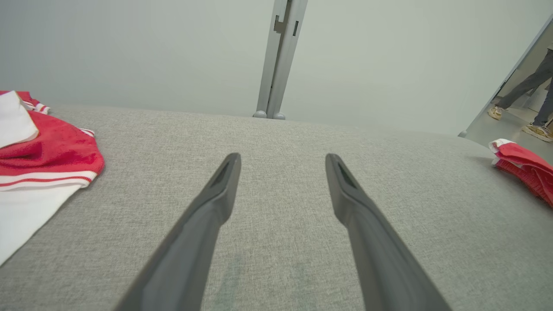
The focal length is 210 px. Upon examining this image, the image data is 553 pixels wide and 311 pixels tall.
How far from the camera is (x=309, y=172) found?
0.809 ft

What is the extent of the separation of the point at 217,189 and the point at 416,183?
11.27 inches

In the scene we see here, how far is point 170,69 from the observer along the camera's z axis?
522 millimetres

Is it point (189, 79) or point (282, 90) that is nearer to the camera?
point (189, 79)

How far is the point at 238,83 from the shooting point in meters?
0.586

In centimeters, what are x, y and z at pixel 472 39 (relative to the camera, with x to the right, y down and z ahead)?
(65.7, -37.2, 67.9)

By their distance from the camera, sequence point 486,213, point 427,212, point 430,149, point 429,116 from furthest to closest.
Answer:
point 429,116
point 430,149
point 486,213
point 427,212

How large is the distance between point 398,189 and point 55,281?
0.317 meters

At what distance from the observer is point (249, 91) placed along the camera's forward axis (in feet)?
1.993

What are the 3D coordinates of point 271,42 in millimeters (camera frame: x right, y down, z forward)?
(-14, -277, 547)

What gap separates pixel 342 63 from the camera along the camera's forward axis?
0.626 m

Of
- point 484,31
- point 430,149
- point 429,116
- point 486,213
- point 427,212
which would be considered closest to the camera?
point 427,212

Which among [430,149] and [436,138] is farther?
[436,138]

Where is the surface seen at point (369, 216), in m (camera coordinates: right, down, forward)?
(0.031, 0.023, 0.071)

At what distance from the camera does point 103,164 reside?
7.42 inches

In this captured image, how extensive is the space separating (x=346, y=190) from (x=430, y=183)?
27.7 centimetres

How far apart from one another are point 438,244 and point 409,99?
0.713m

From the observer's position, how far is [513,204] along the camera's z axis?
295 mm

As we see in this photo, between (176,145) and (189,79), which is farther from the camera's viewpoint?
(189,79)

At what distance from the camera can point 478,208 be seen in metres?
0.263

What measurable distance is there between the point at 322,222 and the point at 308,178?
0.187 feet

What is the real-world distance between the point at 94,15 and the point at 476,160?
0.840 meters

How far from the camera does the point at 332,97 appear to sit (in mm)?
687
